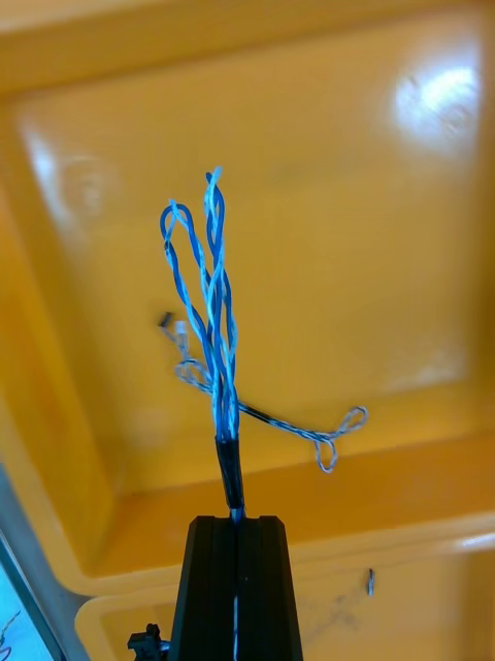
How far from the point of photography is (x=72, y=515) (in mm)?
244

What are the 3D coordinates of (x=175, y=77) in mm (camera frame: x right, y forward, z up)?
(-33, 212, 132)

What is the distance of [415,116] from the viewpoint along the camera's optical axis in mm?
222

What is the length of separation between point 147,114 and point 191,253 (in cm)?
7.8

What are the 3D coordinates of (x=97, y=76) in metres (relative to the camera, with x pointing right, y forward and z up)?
(-0.073, 0.208, 0.131)

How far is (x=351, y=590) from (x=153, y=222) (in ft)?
1.126

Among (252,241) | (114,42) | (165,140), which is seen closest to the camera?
(114,42)

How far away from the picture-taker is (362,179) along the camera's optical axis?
233 millimetres

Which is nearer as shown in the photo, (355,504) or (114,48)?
(114,48)

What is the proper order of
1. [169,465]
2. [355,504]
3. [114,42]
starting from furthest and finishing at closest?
1. [169,465]
2. [355,504]
3. [114,42]

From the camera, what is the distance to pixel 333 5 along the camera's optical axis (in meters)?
0.201

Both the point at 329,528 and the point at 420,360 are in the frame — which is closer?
the point at 329,528

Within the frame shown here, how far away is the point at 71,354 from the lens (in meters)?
0.264

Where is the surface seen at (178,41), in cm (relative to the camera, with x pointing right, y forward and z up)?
(-3.0, 20.0, 14.3)

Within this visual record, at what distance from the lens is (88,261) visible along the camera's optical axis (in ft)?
0.797

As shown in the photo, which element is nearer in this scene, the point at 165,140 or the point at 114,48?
the point at 114,48

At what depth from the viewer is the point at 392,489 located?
0.270m

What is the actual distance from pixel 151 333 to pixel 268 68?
164mm

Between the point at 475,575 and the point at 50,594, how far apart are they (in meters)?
0.357

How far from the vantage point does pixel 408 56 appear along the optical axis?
212 millimetres

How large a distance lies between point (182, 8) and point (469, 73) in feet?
0.505

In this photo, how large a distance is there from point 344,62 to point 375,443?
24.3 centimetres

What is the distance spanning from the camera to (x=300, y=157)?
22.7cm
